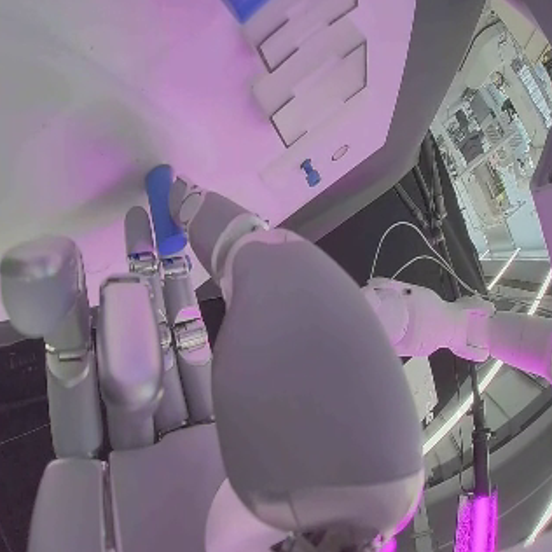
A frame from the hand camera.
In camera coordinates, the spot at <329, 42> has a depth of 10.3 centimetres.
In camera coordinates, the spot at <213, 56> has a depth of 8.9 centimetres.
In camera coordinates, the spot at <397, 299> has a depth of 33.1 centimetres.
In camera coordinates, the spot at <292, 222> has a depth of 39.8 centimetres.
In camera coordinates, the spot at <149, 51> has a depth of 6.9 centimetres.
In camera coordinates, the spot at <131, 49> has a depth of 6.4 centimetres.
